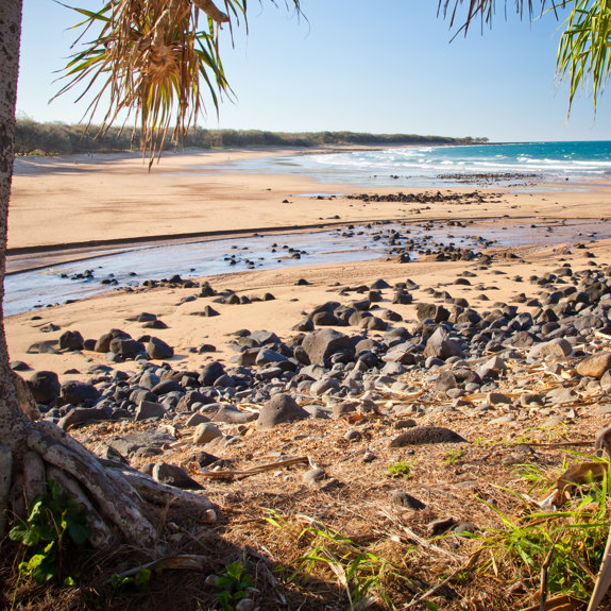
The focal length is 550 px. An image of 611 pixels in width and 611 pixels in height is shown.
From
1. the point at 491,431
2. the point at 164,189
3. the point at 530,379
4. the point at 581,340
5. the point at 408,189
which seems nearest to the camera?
the point at 491,431

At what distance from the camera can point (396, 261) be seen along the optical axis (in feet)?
28.7

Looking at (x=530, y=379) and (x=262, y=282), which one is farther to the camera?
(x=262, y=282)

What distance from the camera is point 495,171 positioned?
31360mm

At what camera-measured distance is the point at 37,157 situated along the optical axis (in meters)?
12.5

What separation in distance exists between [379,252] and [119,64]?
719 cm

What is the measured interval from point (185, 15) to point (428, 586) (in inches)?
109

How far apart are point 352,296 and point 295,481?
4329 mm

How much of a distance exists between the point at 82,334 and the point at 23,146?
769 centimetres

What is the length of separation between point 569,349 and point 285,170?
2126cm

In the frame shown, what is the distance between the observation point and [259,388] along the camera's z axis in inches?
172

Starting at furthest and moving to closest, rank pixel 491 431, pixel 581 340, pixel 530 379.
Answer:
pixel 581 340 → pixel 530 379 → pixel 491 431

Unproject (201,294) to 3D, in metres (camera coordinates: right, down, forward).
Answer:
(-1.24, -0.17, 7.00)

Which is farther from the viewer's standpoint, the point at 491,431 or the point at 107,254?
the point at 107,254

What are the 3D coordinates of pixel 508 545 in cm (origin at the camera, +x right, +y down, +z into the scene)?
(65, 75, 181)

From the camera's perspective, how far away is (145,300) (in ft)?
22.4

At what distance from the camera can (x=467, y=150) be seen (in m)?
52.1

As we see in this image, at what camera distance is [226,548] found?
200cm

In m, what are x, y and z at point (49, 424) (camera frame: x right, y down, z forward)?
(-0.80, 0.36, 1.94)

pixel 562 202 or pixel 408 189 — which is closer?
pixel 562 202

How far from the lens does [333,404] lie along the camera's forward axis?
392 centimetres

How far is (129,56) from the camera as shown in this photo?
9.54ft

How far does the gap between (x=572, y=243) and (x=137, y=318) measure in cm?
803
